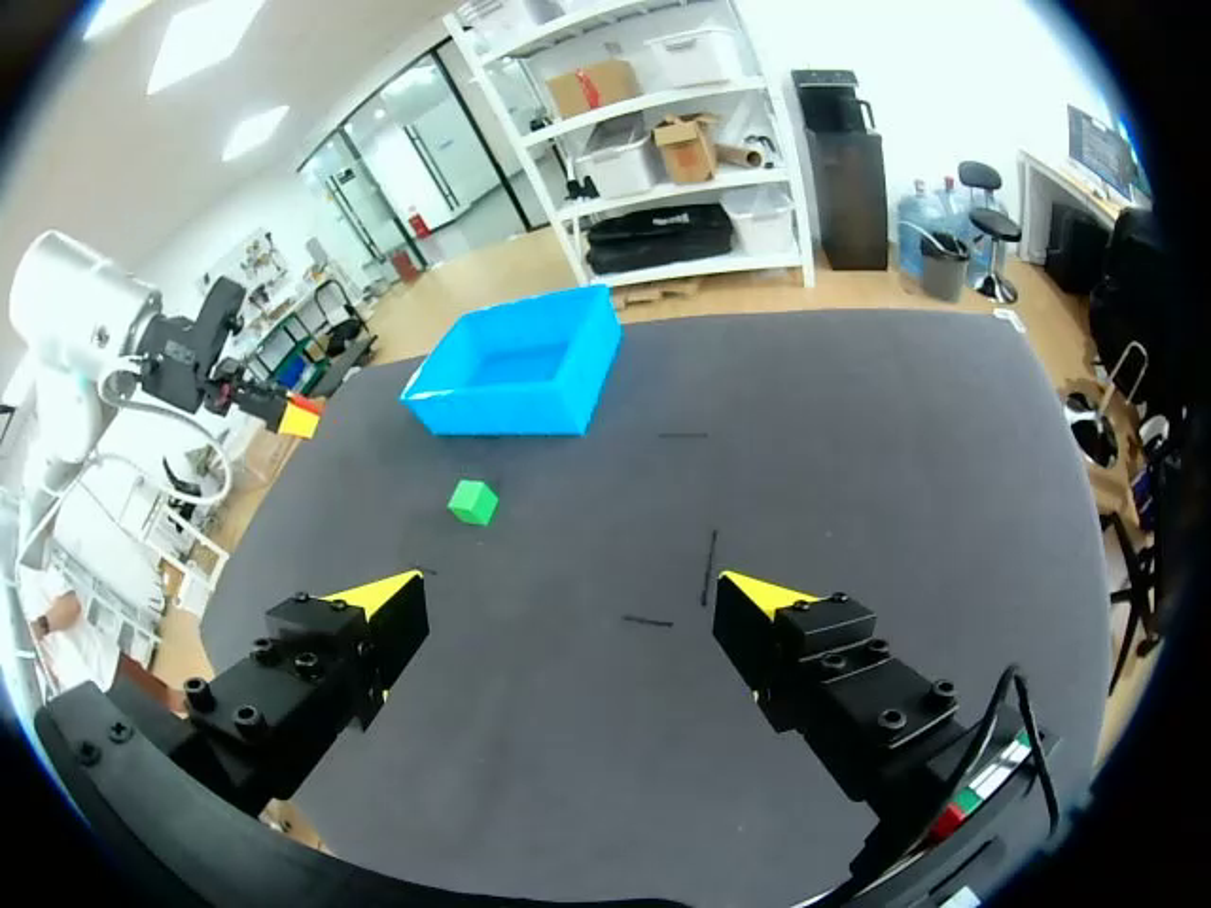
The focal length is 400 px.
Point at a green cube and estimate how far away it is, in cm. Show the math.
Position in the image: (470, 500)
Opposite edges: (452, 491), (495, 512)
Span in pixels = sqrt((495 - 452)**2 + (512 - 491)**2) = 48 px
Real span ~ 4.5 cm
Distance from the camera = focal length * real span / span in pixels = 400 * 4.5 / 48 = 37.5 cm
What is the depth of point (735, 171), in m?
1.261
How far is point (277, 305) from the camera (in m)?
3.319
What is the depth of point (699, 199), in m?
1.710
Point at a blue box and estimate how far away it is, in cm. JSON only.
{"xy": [502, 409], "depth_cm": 39.4}
